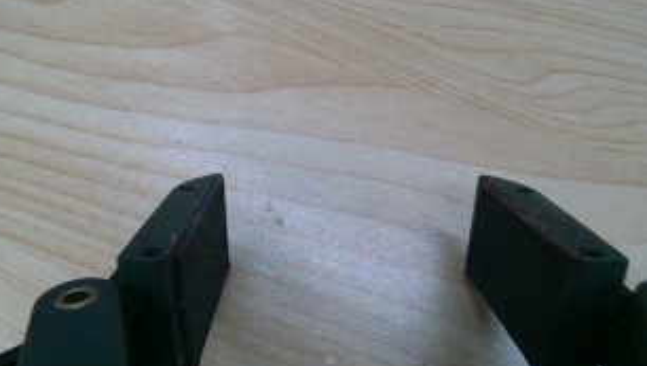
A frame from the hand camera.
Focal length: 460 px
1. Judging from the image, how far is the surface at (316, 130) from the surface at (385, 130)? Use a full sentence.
The distance of the surface at (316, 130) from the surface at (385, 130) is about 2.1 centimeters.
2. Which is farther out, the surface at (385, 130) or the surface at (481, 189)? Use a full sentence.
Of the surface at (385, 130) and the surface at (481, 189), the one sitting further away is the surface at (385, 130).
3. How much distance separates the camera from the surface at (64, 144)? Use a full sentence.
From the lens, the surface at (64, 144) is about 13.0 centimeters away.
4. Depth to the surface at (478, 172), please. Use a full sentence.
The depth of the surface at (478, 172) is 13.1 centimeters.
